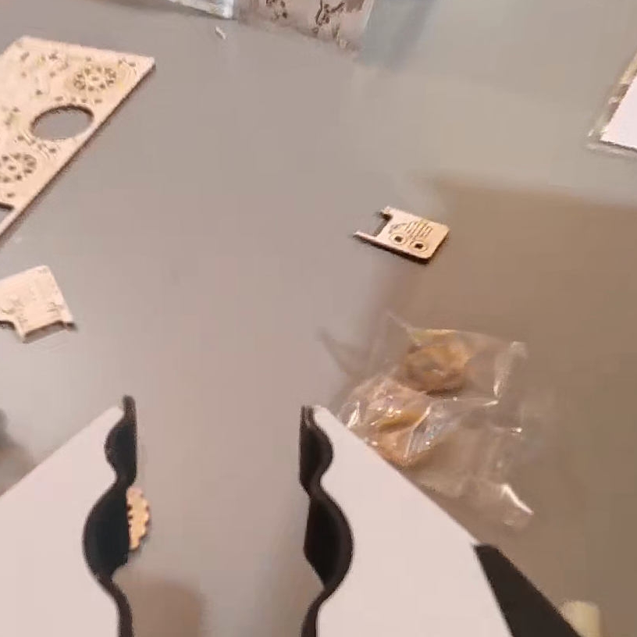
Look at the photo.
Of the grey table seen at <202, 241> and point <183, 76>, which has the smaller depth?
grey table seen at <202, 241>
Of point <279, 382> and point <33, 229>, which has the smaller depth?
point <279, 382>
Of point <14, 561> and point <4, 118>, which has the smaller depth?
point <14, 561>
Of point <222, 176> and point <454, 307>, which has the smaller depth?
point <454, 307>
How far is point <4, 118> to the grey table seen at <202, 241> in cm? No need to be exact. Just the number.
15
